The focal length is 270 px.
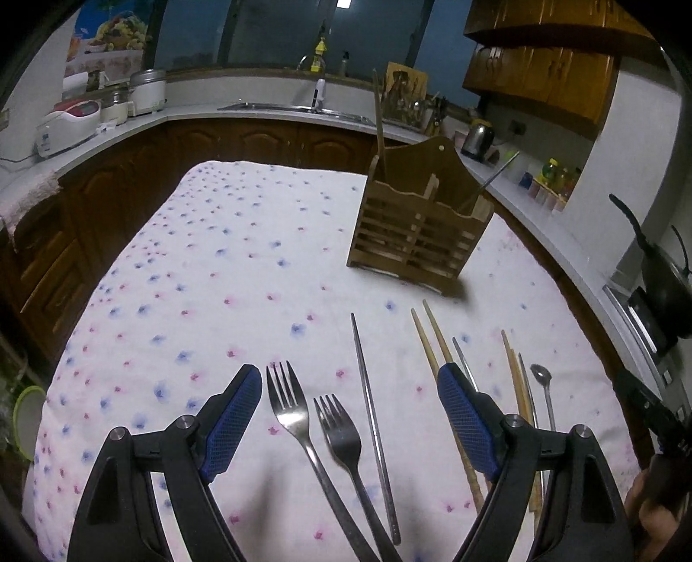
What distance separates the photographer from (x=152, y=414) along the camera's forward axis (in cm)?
20.4

